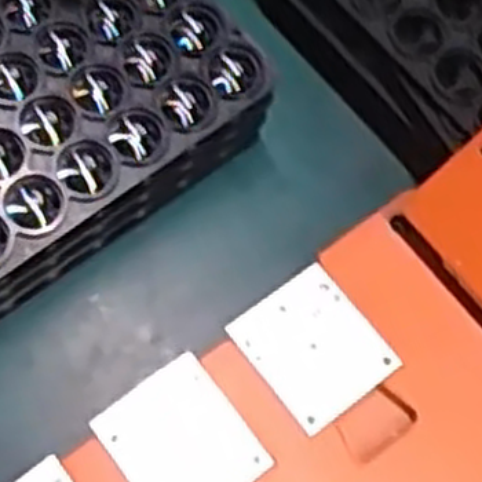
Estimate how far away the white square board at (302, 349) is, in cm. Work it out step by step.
Endpoints: (270, 293), (357, 402)
Real size ≈ 5.0 cm
Size in pixels = √((357 − 270)² + (402 − 293)²) = 139 px
Focal length ≈ 1050 px
Depth = focal length × real size / size in pixels = 1050 × 5.0 / 139 = 37.8 cm
